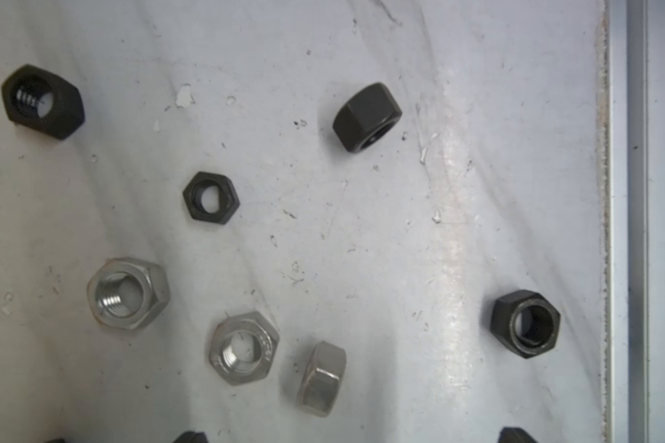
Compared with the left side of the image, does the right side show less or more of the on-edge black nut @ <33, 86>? Less
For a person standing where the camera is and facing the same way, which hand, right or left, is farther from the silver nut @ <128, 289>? Right
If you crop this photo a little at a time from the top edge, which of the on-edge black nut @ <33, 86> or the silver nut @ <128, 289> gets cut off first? The on-edge black nut
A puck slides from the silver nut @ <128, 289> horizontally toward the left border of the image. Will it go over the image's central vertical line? No
